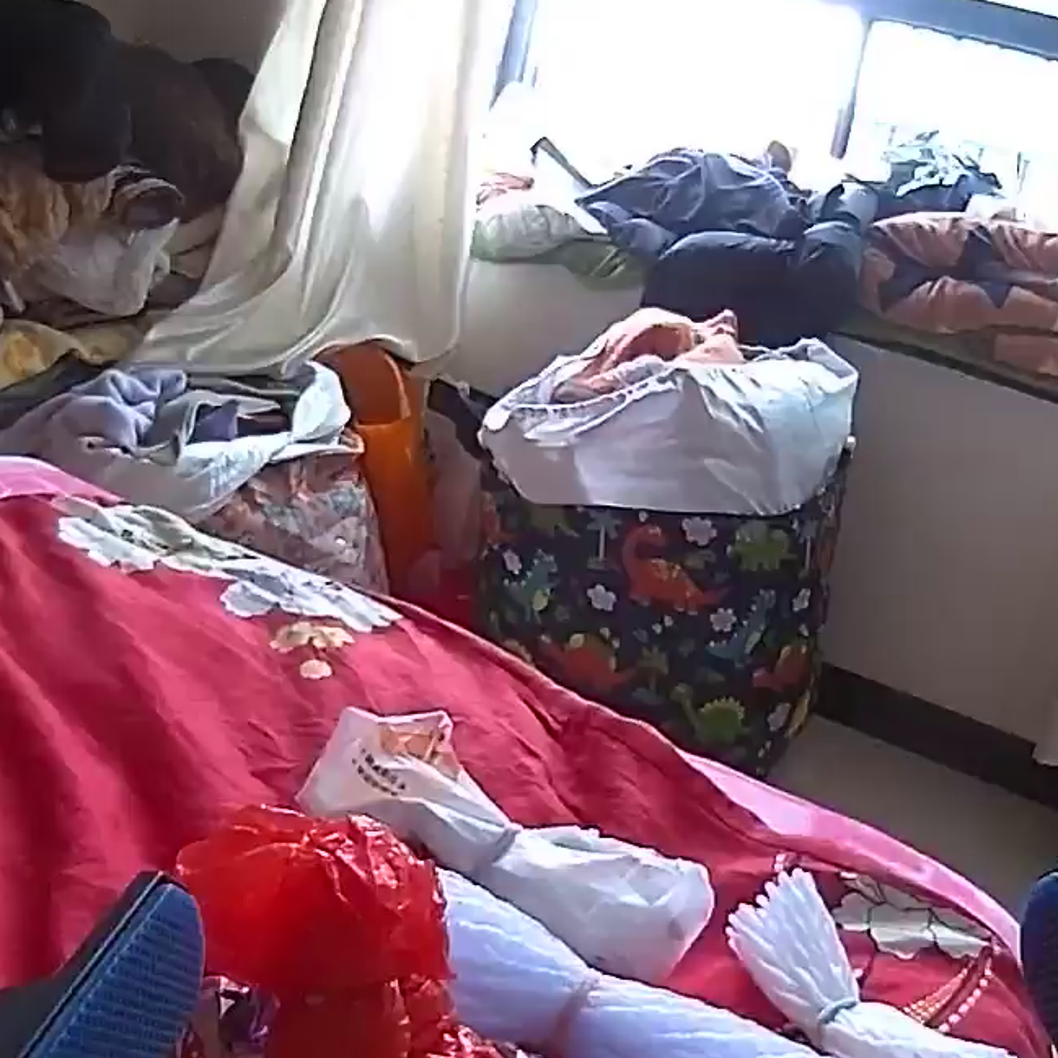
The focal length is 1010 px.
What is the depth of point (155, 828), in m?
0.376
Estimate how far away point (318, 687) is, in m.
0.496
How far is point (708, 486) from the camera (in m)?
1.241
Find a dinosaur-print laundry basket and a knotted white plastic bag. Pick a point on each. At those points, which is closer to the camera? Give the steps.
Dinosaur-print laundry basket: at (677, 618), depth ~ 131.2 cm
Knotted white plastic bag: at (631, 905), depth ~ 33.1 cm
Depths: 33.1 < 131.2
Answer: knotted white plastic bag
